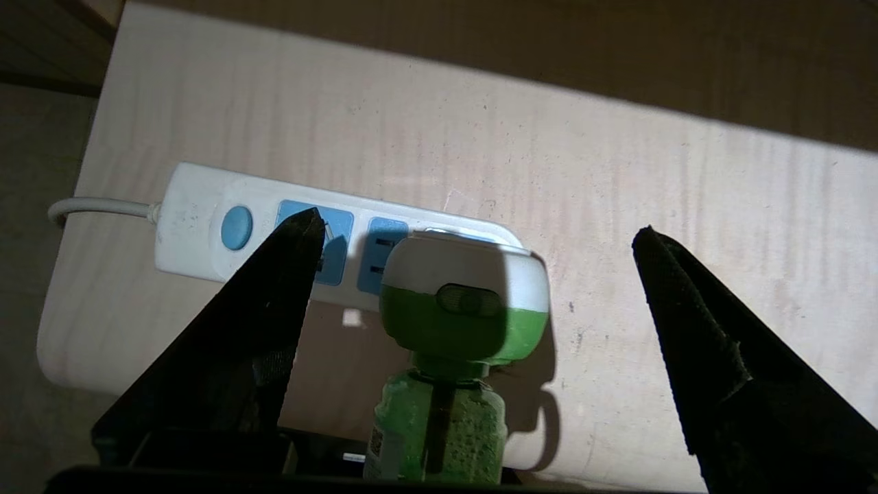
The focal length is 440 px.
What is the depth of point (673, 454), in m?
0.23
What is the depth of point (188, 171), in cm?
21.7
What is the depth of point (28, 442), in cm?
92.8
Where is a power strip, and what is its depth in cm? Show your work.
Position in the image: (227, 206)
Edge pixels: (326, 301), (347, 194)
Size in pixels = √((347 - 326)² + (301 - 194)²) = 109 px
Real size ≈ 5.5 cm
Distance = focal length × real size / size in pixels = 440 × 5.5 / 109 = 22.2 cm
